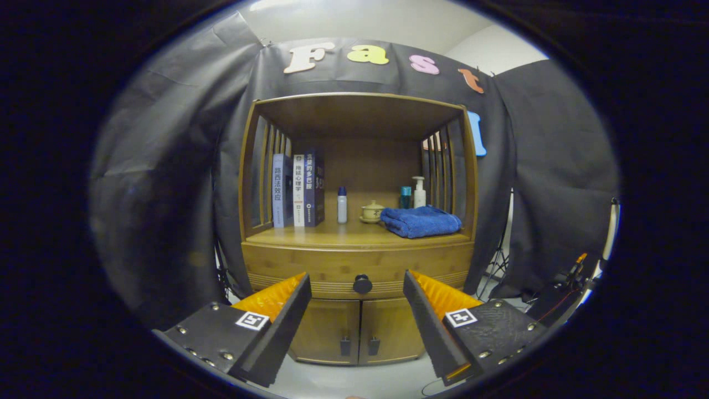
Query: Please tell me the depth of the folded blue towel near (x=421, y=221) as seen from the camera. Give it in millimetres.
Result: Around 398 millimetres.
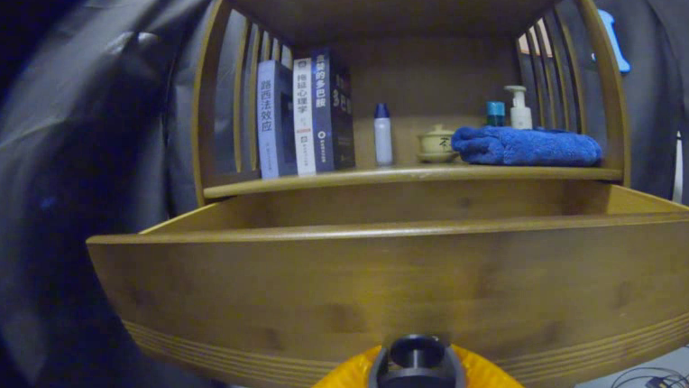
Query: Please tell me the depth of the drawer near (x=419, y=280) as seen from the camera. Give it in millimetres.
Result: Around 125 millimetres.
